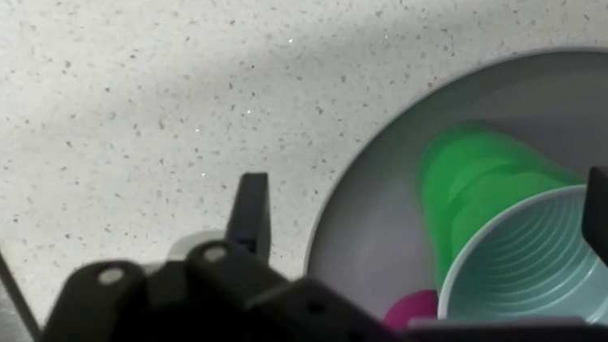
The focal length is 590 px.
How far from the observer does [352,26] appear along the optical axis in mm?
284

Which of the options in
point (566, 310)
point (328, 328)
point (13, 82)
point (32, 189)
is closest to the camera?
point (328, 328)

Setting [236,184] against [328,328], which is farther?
[236,184]

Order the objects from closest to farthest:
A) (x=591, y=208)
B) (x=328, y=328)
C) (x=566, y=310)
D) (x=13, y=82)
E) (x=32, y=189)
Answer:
(x=328, y=328), (x=591, y=208), (x=566, y=310), (x=13, y=82), (x=32, y=189)

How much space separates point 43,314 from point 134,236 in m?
0.075

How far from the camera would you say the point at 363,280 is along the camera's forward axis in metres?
0.343

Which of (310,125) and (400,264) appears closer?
(310,125)

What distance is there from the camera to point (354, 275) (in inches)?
13.44

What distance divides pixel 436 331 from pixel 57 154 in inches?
10.11

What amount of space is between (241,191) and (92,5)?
17.5 cm

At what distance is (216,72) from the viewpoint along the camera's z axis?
0.290 metres

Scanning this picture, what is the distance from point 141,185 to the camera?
12.40 inches

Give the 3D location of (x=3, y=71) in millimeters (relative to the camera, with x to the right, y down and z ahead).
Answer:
(-145, -48, 286)

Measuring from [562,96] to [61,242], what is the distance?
10.95 inches

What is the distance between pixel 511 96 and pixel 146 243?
210 mm

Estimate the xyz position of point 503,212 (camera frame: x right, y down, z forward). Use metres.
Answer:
(0.068, 0.014, 0.201)

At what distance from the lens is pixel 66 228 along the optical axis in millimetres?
324

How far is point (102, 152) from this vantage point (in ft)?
1.004

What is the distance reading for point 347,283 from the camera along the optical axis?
1.126ft

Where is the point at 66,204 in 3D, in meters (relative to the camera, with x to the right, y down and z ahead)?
(-0.126, 0.018, 0.318)

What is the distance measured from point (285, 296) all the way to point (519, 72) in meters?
0.238

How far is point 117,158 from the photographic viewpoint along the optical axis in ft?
1.009

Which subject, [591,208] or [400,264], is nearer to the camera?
[591,208]
